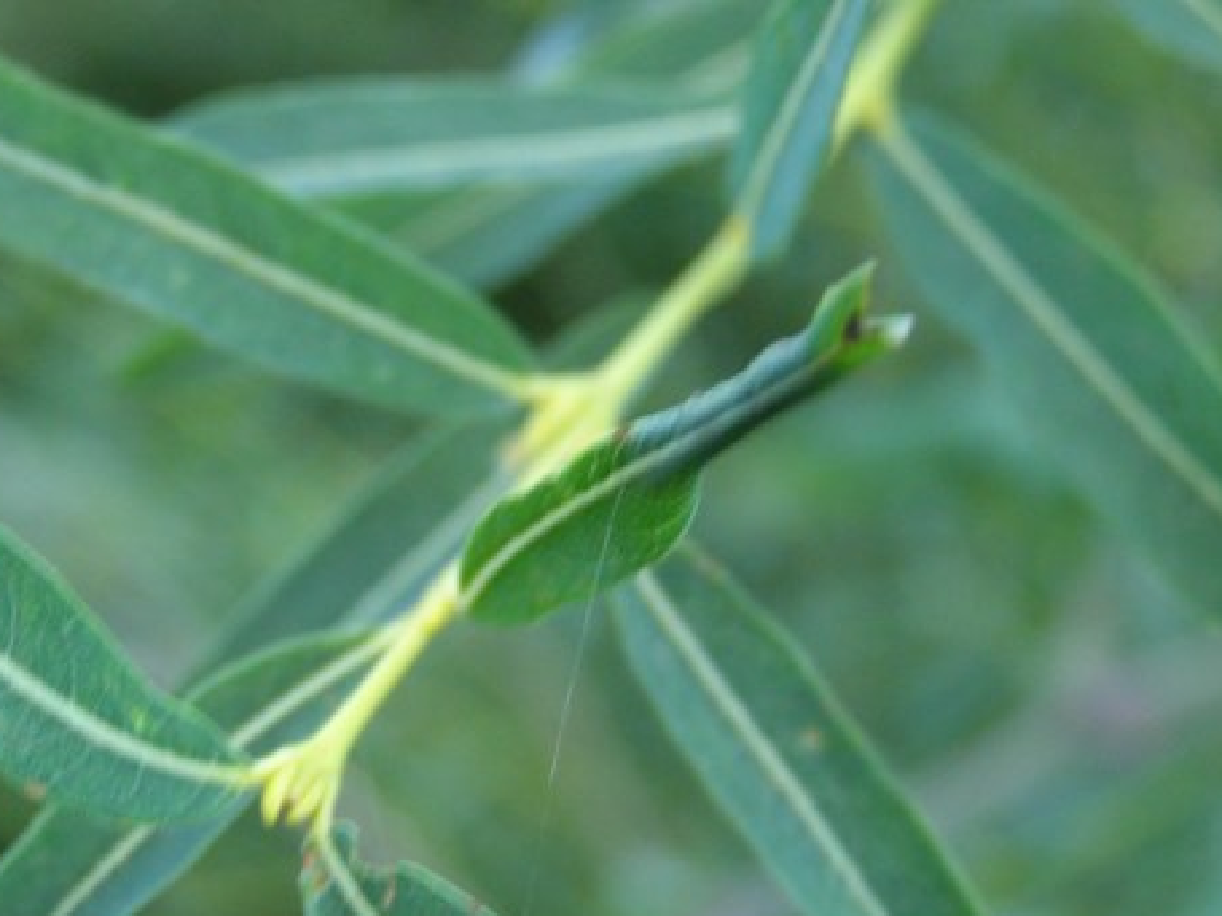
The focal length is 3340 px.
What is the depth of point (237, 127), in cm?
32.4
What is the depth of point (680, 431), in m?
0.214
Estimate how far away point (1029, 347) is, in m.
0.307
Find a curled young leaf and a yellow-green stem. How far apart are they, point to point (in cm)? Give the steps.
Curled young leaf: pixel (653, 471), depth ≈ 21.6 cm
Yellow-green stem: pixel (334, 742), depth ≈ 24.2 cm
Gap across the image ≈ 2.8 cm
Depth gap = 24.2 − 21.6 = 2.6 cm
Total distance = √(gap across the image² + depth gap²) = √(2.8² + 2.6²) = 3.8 cm
